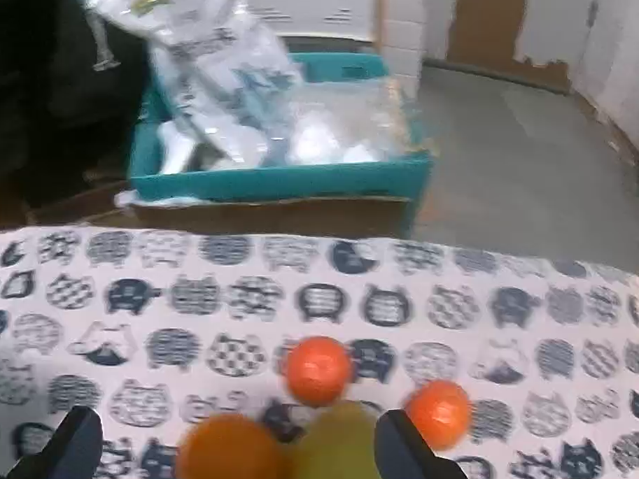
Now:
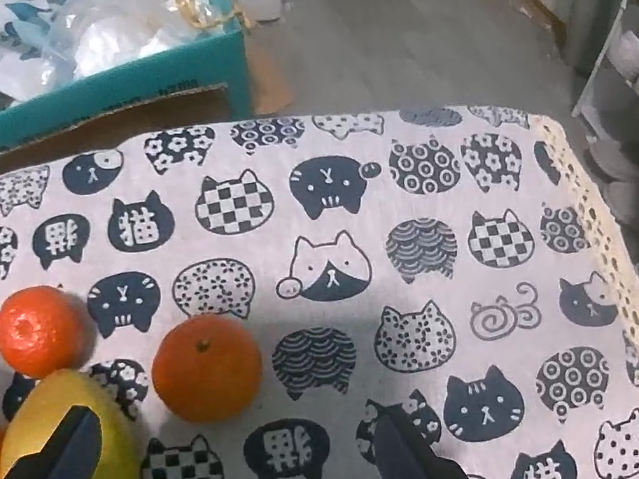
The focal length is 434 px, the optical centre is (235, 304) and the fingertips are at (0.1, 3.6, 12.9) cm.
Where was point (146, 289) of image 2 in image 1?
[385, 354]
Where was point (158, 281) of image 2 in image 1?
[393, 350]
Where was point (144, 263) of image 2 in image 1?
[385, 336]
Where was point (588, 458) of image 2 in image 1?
out of view
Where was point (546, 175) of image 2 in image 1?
[632, 319]
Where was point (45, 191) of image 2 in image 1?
[310, 261]
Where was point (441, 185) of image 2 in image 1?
[572, 319]
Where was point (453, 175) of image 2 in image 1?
[580, 313]
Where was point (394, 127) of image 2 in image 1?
[550, 274]
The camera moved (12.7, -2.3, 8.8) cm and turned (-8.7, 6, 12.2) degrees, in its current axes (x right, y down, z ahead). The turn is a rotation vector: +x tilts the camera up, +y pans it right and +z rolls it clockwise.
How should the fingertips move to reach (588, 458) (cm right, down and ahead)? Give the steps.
In image 1: out of view, so can't triangulate
Estimated depth: about 15.1 cm
Right of the camera: about 17.5 cm
Down from the camera: about 7.6 cm
From the fingertips = (right, down, depth) - fingertips = (17.5, 7.6, 15.1) - (0.1, 3.6, 12.9) = (17.4, 4.0, 2.2) cm
Would the fingertips close on that exact spot? no
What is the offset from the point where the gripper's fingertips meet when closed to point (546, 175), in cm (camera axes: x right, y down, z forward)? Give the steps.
In image 1: (632, 319)
Lens distortion: too large to triangulate
Estimated depth: about 20.0 cm
Right of the camera: about 18.5 cm
Down from the camera: about -7.7 cm
From the fingertips = (right, down, depth) - fingertips = (18.5, -7.7, 20.0) - (0.1, 3.6, 12.9) = (18.4, -11.3, 7.1) cm
Would the fingertips close on that exact spot? no
